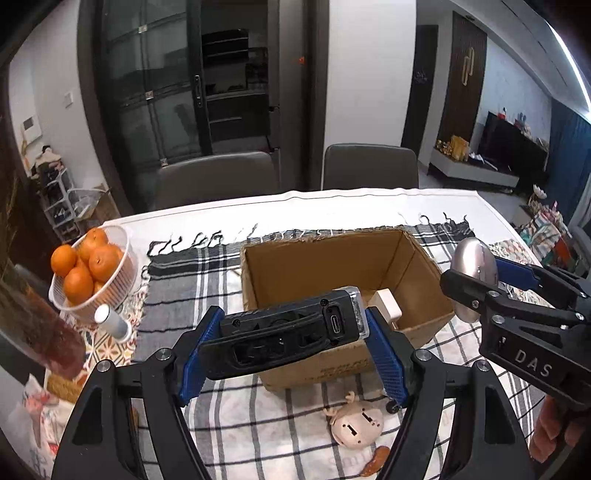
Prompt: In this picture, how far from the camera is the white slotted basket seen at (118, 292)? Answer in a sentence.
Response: The white slotted basket seen at (118, 292) is at a depth of 35.0 cm.

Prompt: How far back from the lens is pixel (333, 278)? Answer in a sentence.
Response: Pixel (333, 278) lies at roughly 34.3 cm from the camera.

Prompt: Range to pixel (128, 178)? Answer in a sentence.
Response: Relative to the camera, pixel (128, 178) sits at a depth of 132.9 cm.

